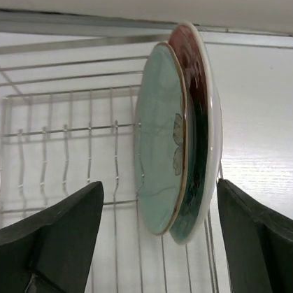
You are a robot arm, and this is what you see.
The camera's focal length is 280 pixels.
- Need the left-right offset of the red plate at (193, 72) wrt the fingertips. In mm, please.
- 26 millimeters right.
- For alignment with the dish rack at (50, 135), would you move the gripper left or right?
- Left.
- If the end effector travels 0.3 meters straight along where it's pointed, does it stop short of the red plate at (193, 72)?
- No.
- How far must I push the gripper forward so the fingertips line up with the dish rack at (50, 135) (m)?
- 0.215 meters.
